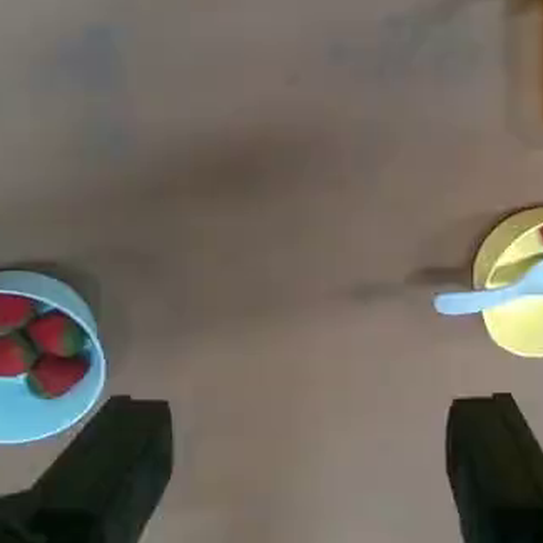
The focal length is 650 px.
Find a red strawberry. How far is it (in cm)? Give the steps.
Pixel: (52, 375)
Opposite edges: (29, 375), (82, 375)
Span in pixels = 82 - 29 = 53 px
Real span ≈ 3.3 cm
Distance = focal length · real span / span in pixels = 650 · 3.3 / 53 = 40.5 cm
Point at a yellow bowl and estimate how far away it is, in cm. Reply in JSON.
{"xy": [535, 324], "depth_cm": 51.4}
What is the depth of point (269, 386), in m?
0.52
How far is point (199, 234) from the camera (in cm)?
44.9
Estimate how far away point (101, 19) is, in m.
0.38
